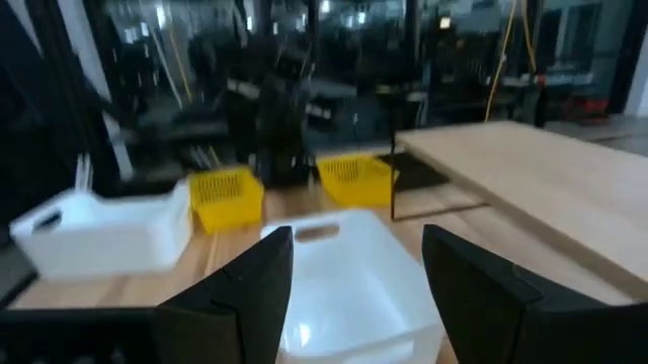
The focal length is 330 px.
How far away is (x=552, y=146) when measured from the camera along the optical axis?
394 millimetres

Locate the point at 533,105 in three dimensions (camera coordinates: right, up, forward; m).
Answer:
(1.770, 0.702, 2.916)

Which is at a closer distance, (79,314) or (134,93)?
(79,314)

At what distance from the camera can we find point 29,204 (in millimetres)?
662

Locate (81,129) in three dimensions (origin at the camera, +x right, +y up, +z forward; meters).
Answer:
(-0.469, 0.101, 0.604)

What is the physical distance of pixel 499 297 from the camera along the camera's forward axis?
0.216 feet

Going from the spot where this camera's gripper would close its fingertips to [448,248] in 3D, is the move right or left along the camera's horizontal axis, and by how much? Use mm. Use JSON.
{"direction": "right", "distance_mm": 20}

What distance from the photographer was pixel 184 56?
2529 mm

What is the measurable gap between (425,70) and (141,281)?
252.2 centimetres

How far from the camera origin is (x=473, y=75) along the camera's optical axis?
98.41 inches

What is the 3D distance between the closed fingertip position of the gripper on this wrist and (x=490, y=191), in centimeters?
21.4

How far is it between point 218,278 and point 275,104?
460 millimetres

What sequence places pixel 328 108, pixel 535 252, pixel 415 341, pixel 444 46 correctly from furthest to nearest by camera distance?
pixel 444 46 > pixel 328 108 > pixel 535 252 > pixel 415 341

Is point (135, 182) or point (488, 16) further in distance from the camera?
point (488, 16)

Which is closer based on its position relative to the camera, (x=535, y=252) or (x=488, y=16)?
(x=535, y=252)

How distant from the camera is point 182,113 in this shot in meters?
1.185

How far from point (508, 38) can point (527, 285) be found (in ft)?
10.274

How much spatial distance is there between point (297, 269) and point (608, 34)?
387.8 centimetres

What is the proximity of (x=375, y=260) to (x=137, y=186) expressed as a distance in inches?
21.04

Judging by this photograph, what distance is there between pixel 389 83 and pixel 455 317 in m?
2.783

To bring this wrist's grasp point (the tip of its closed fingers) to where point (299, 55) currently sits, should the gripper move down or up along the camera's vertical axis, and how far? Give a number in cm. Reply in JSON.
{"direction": "up", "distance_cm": 22.6}

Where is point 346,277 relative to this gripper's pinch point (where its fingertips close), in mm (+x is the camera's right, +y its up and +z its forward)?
(5, -98, 302)

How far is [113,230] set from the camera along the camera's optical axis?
40.4cm

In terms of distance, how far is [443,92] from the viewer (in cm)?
254.5

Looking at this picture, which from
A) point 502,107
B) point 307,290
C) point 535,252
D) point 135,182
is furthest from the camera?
point 502,107

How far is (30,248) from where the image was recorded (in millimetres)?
405

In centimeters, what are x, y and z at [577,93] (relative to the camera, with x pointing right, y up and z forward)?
(226.9, 84.9, 304.6)
